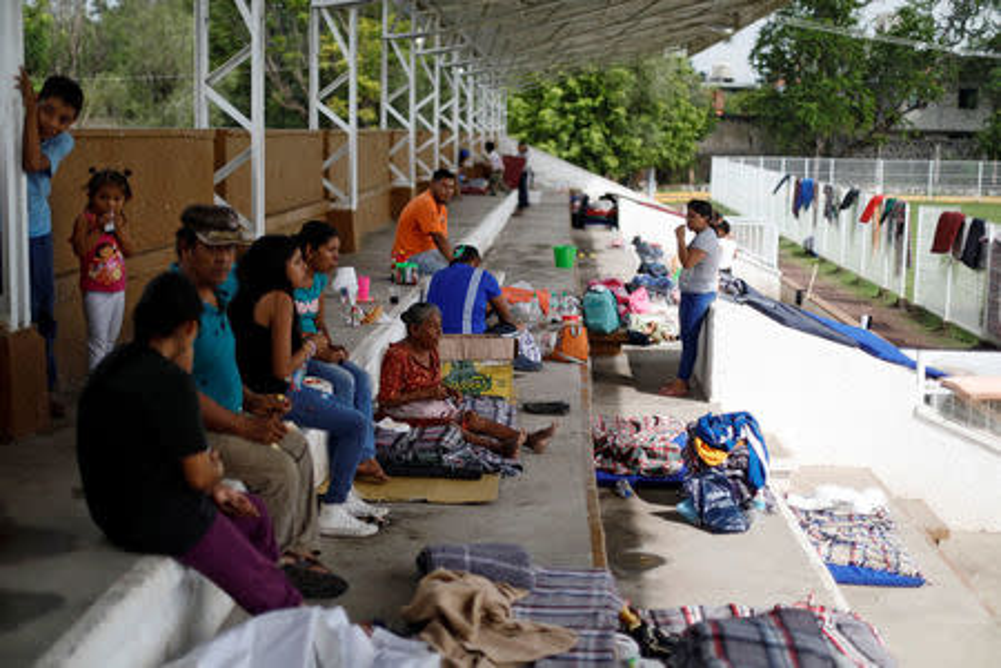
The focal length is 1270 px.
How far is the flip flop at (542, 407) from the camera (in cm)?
808.6
